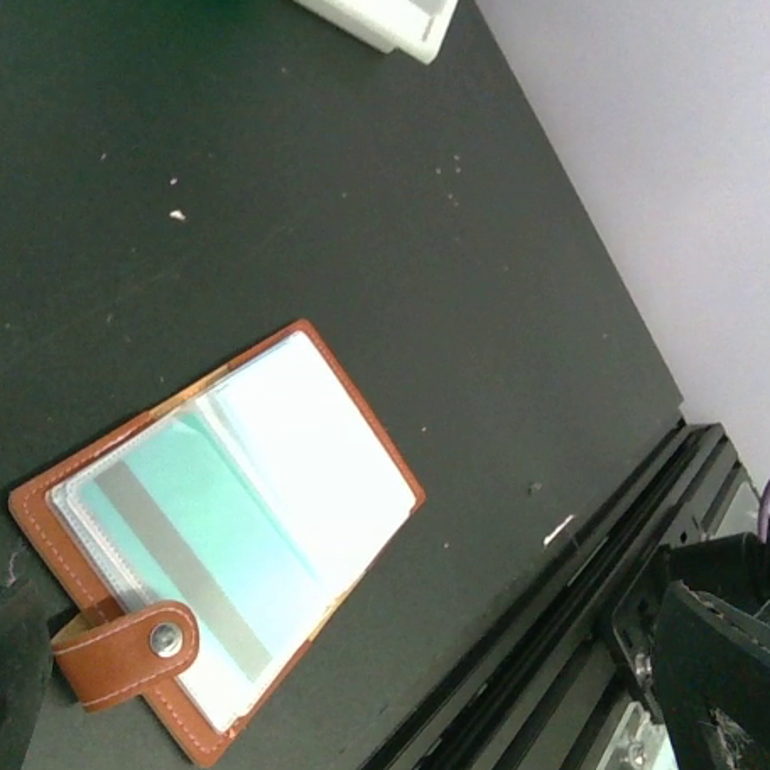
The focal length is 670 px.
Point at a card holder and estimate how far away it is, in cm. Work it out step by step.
Pixel: (205, 542)
Endpoints: (139, 415), (294, 663)
Size in pixels = √((294 − 139)² + (663 − 415)²) = 292 px
Physical size ≈ 10.3 cm
Depth = focal length × physical size / size in pixels = 670 × 10.3 / 292 = 23.6 cm
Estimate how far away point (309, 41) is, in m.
0.42
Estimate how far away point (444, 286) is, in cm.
41.3
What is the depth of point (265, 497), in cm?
25.3
